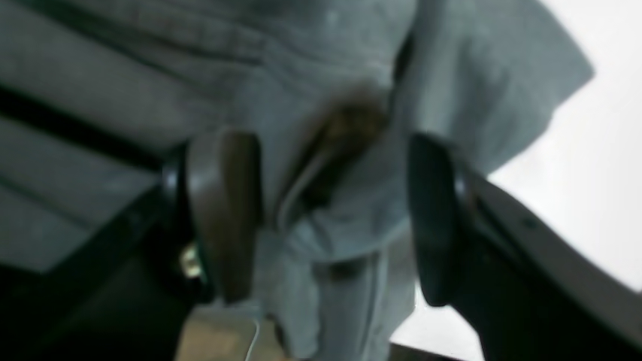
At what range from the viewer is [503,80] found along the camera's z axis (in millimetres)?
123

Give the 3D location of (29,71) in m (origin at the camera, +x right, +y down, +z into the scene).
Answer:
(-0.072, -0.027, 0.105)

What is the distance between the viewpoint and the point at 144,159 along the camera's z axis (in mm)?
118

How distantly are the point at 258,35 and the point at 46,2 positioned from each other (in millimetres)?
51

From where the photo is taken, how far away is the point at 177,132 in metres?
0.12

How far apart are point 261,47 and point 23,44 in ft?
0.19

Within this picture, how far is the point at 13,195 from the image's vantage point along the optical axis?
11.4cm

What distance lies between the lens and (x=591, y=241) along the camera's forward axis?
0.19m

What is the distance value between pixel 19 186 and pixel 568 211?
202mm

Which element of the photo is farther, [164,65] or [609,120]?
[609,120]

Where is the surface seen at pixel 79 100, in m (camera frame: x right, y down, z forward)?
(-0.063, -0.021, 0.109)

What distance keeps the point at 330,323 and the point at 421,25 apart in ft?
0.33

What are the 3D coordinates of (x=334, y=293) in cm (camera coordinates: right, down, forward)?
(0.5, 3.9, 13.9)

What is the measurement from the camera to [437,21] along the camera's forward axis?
0.12 metres

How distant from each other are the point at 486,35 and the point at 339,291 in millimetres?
92

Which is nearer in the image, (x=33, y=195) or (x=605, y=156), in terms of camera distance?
(x=33, y=195)

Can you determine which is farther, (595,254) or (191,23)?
(595,254)

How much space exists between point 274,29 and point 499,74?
0.07m

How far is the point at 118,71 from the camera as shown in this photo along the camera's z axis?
11.0cm

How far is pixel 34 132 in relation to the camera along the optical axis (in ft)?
0.36

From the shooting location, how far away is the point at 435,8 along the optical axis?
11.8cm
